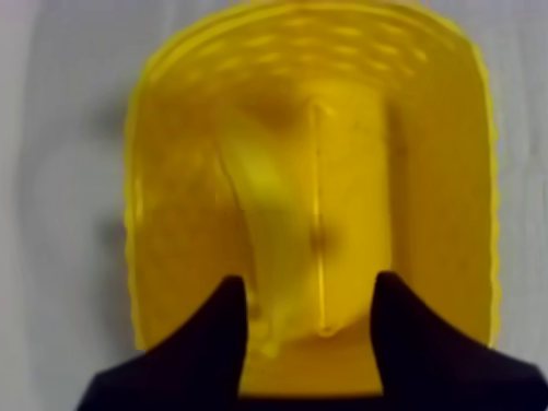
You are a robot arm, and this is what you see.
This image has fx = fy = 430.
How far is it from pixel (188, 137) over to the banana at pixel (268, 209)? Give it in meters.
Between pixel (188, 137) and the banana at pixel (268, 209), the distance is 0.080 meters.
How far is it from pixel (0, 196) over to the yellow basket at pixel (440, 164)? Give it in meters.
Between pixel (0, 196) and the yellow basket at pixel (440, 164), the distance is 0.420 meters.
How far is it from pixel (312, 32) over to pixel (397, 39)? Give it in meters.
Between pixel (312, 32) and pixel (397, 39), the distance is 0.050 meters.
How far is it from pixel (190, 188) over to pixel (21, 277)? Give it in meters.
Between pixel (190, 188) and pixel (21, 277), the distance is 0.251 meters.
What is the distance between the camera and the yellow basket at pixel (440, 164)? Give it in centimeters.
Seen from the camera, the yellow basket at pixel (440, 164) lies at a depth of 24.1 centimeters.
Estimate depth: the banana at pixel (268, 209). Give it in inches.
The range from the camera to the banana at pixel (268, 209) is 12.1 inches.
